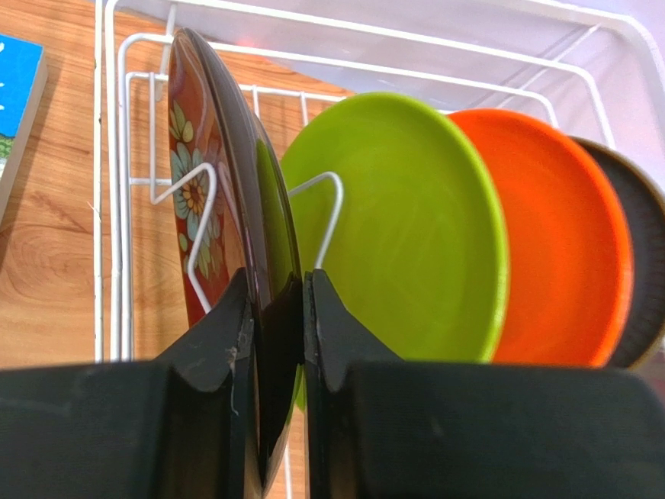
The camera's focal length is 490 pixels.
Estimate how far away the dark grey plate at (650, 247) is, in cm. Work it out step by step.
Actual span ~ 9.3 cm
Edges: (622, 156), (651, 349)
Span in pixels = sqrt((651 - 622)**2 + (349 - 156)**2) = 195 px
Distance = focal length * actual span / span in pixels = 490 * 9.3 / 195 = 23.4 cm
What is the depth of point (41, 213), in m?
0.252
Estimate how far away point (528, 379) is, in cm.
3.3
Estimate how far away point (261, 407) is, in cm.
10.3
